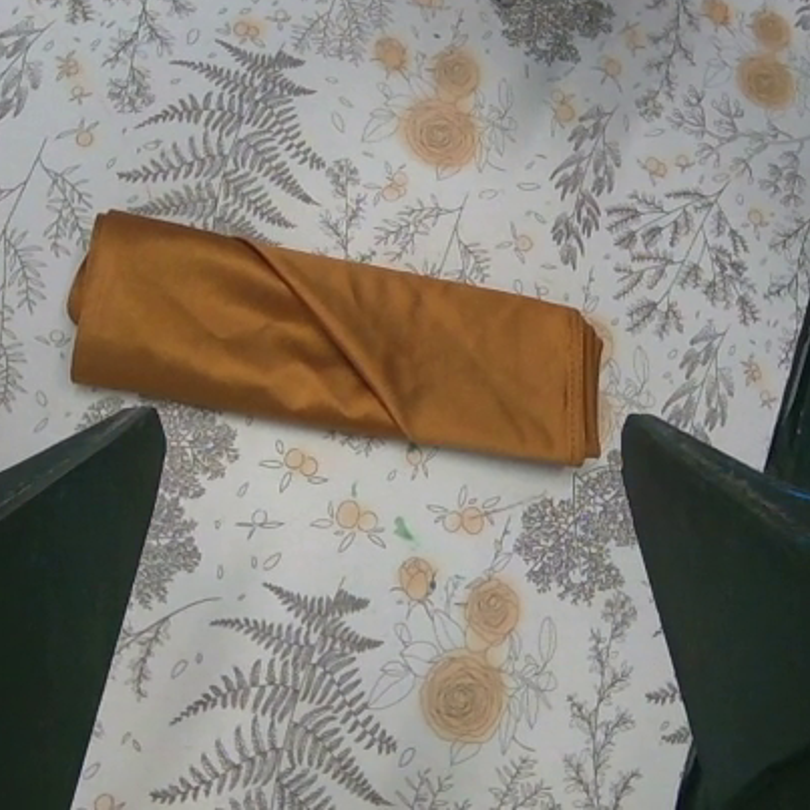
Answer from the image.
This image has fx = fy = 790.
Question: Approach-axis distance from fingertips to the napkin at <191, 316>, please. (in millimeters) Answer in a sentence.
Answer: Counting only the direction the gripper points, the napkin at <191, 316> is ahead of the jaw tips by 156 mm.

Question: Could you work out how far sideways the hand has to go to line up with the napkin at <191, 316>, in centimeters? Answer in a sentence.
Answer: For the fingers to line up with the napkin at <191, 316>, the hand should shift 9.4 cm to the left.

